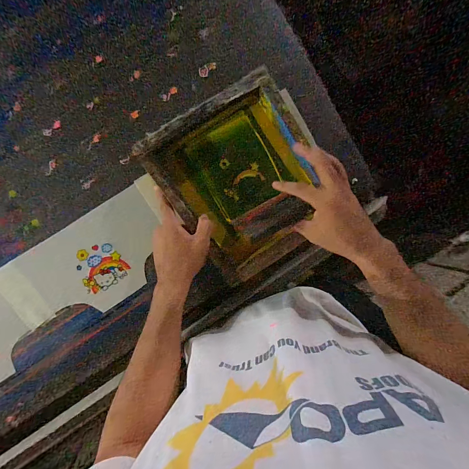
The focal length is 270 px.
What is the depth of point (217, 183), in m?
0.44
